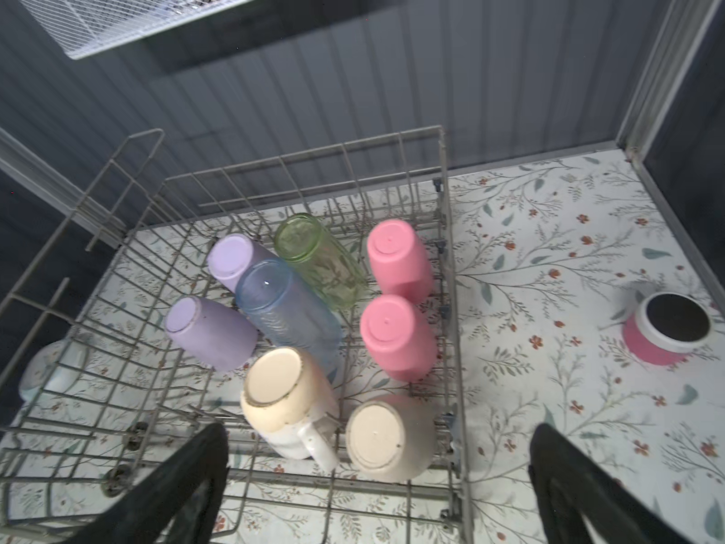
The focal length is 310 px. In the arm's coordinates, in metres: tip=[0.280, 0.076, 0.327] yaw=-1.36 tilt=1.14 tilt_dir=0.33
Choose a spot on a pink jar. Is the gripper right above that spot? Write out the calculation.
Pink jar: at (396, 248)
Where the gripper would land: (446, 492)
Gap right in the picture: about -0.017 m
Gap up in the picture: about 0.213 m
Picture right, in the arm's axes = (cos(yaw), sin(yaw)) = (cos(-1.36), sin(-1.36)) = (0.209, -0.978)
Picture up, in the arm's axes = (-sin(yaw), cos(yaw)) = (0.978, 0.209)
Move = gap right * picture right + gap up * picture up = -0.017 * (0.209, -0.978) + 0.213 * (0.978, 0.209) = (0.205, 0.061) m
Goal = tip + move = (0.280, 0.076) + (0.205, 0.061) = (0.485, 0.137) m
Length of the move = sqrt(0.205^2 + 0.061^2) = 0.214 m
Lined up (within 0.02 m)? 0.214 >= 0.02, so no
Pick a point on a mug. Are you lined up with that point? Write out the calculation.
Mug: at (287, 401)
Where the gripper would land: (446, 492)
Gap right in the picture: about -0.137 m
Gap up in the picture: about 0.067 m
Picture right, in the arm's axes = (cos(yaw), sin(yaw)) = (cos(-1.36), sin(-1.36)) = (0.209, -0.978)
Picture up, in the arm's axes = (-sin(yaw), cos(yaw)) = (0.978, 0.209)
Move = gap right * picture right + gap up * picture up = -0.137 * (0.209, -0.978) + 0.067 * (0.978, 0.209) = (0.037, 0.148) m
Goal = tip + move = (0.280, 0.076) + (0.037, 0.148) = (0.317, 0.224) m
Length of the move = sqrt(0.037^2 + 0.148^2) = 0.153 m
Lined up (within 0.02 m)? 0.153 >= 0.02, so no
